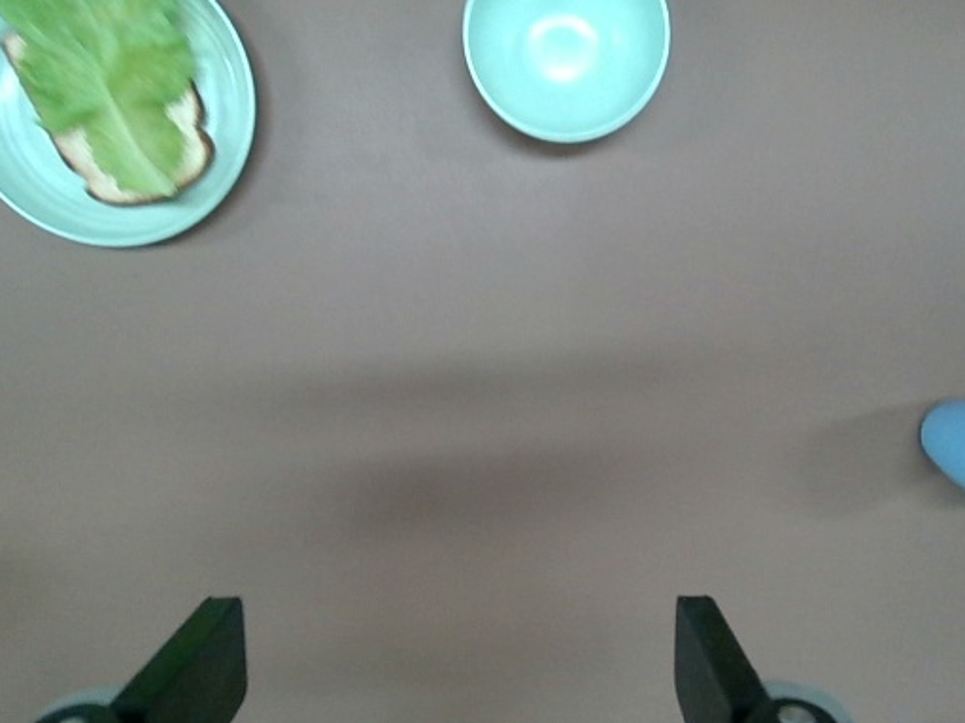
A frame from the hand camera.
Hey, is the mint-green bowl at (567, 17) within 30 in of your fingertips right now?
yes
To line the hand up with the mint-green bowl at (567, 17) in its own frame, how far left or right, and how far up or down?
right: 2.0 in, up: 9.9 in
